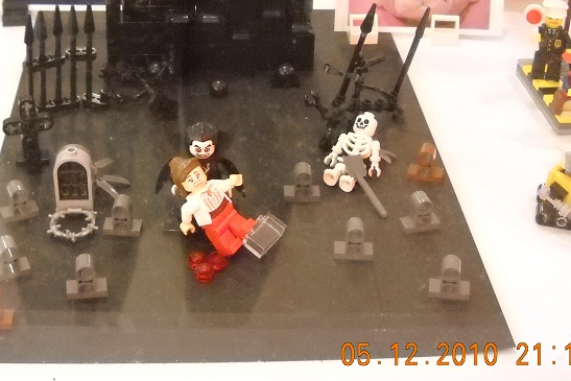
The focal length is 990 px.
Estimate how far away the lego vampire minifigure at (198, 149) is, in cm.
41.6
